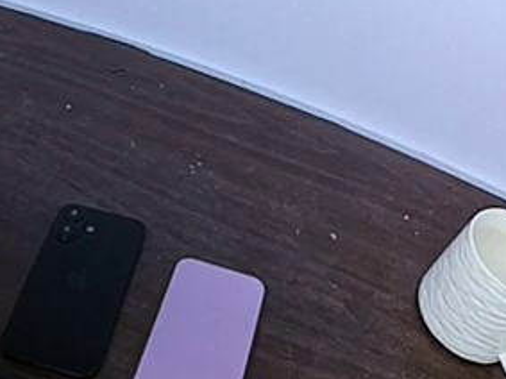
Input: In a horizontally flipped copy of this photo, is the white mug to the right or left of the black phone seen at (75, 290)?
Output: Left.
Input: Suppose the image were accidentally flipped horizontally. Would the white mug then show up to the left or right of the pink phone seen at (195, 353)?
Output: Left.
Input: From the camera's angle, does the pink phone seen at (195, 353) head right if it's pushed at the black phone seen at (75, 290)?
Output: No.
